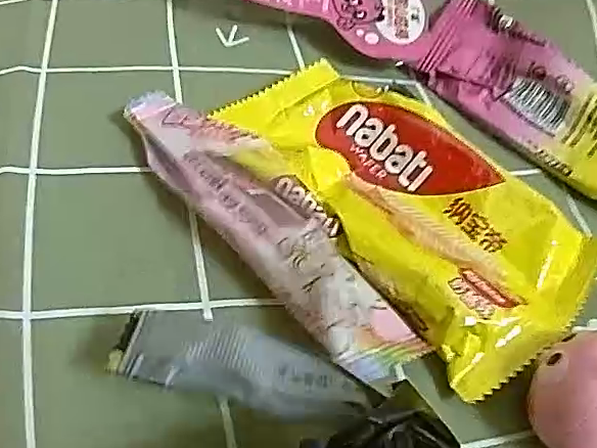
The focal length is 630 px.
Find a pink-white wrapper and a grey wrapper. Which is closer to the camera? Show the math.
Pink-white wrapper: at (273, 250), depth ≈ 16.5 cm
Grey wrapper: at (232, 367), depth ≈ 14.1 cm
Depths: 14.1 < 16.5
Answer: grey wrapper
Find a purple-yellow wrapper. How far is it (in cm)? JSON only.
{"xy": [559, 117], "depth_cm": 23.9}
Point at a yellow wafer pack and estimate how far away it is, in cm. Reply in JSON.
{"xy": [426, 229], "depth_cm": 18.8}
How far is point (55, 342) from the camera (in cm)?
14.6
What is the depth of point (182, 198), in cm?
17.9
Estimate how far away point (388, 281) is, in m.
0.173
